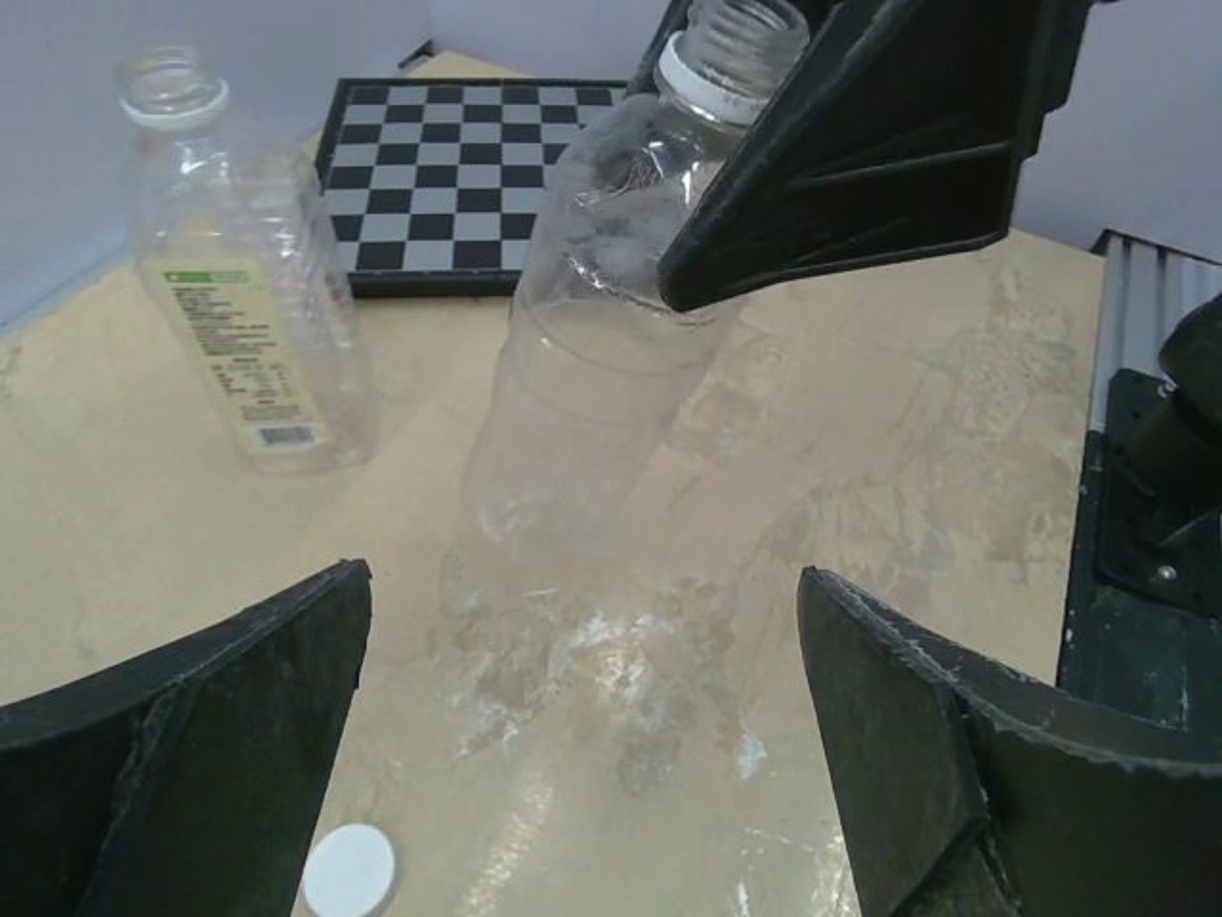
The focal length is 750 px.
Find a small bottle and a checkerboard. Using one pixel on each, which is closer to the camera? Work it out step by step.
Small bottle: pixel (235, 249), depth ≈ 32.9 cm
Checkerboard: pixel (430, 163), depth ≈ 63.6 cm
Comparison: 32.9 < 63.6
Closer: small bottle
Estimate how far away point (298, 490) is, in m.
0.450
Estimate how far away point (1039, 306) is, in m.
0.610
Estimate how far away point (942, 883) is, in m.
0.085
